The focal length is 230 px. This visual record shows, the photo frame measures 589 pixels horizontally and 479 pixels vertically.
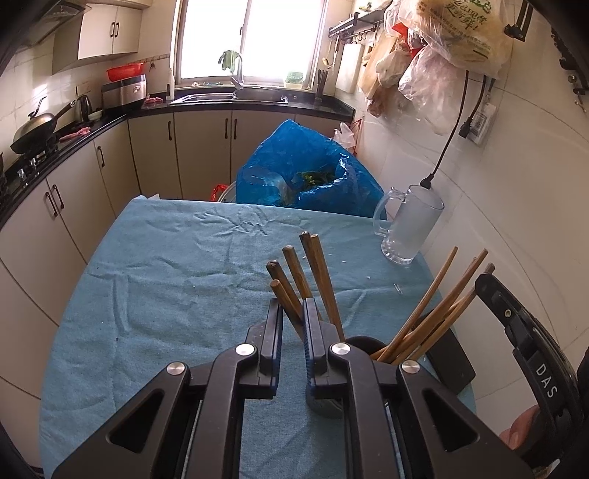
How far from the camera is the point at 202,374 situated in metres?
0.065

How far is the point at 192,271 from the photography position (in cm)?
34.6

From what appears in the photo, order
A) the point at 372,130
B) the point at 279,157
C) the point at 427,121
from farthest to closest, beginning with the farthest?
the point at 372,130 → the point at 279,157 → the point at 427,121

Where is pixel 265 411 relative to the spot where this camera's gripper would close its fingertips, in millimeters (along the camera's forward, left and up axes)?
(87, 32, -163)

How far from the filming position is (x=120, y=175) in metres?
1.099

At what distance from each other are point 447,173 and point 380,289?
405 millimetres

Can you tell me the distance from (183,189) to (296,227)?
131.2 centimetres

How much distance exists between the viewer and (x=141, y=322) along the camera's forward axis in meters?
0.261

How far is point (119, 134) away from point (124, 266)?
1.236 m

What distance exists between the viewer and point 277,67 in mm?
1383

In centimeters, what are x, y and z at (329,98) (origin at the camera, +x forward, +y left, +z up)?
(146.6, -28.9, 114.2)

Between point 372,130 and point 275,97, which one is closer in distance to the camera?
point 372,130

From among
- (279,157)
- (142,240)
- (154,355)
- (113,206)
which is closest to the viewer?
(154,355)

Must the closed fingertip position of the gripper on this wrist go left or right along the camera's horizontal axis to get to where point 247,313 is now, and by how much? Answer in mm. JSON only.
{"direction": "left", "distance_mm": 64}

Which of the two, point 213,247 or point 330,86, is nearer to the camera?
point 213,247

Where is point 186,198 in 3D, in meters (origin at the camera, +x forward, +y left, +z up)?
(1.499, 0.773, 0.348)

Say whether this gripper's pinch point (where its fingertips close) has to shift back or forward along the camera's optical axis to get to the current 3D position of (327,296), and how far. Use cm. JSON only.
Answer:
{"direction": "forward", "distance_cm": 2.7}

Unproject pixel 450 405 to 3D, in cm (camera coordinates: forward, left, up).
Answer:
(4.2, -4.7, -4.7)

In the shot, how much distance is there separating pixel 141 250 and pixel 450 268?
709mm

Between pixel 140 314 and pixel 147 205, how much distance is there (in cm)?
28.3

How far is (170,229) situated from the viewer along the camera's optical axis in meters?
0.402

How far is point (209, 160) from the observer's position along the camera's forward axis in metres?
1.306

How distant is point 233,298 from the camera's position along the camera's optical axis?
1.064ft

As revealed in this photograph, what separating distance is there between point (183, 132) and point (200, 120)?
0.143 metres

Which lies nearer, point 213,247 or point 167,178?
point 213,247

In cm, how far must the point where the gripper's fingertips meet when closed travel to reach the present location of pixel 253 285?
22.8

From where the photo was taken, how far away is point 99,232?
0.948m
